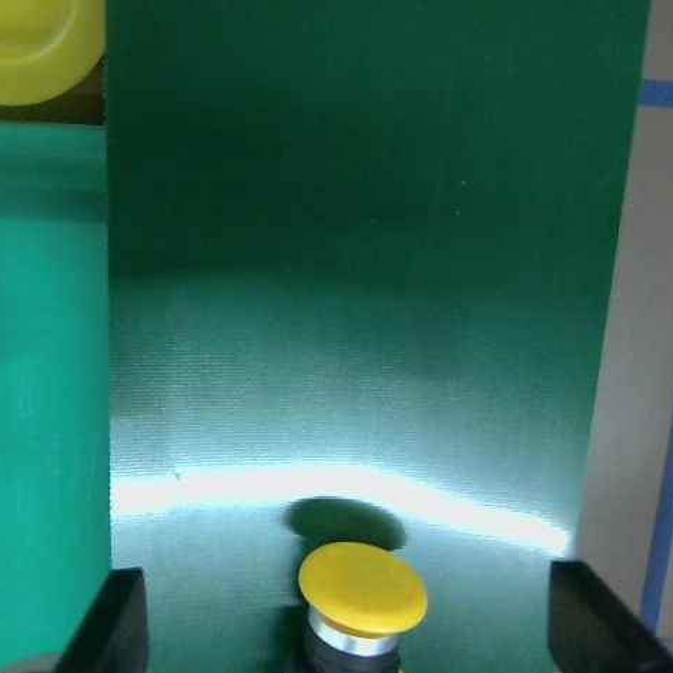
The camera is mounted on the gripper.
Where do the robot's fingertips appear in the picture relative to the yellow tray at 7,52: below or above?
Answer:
below
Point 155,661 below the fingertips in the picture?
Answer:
yes
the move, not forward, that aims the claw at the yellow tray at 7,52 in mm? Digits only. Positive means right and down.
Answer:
[-109, -147]
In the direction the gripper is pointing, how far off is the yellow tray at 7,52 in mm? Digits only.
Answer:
80
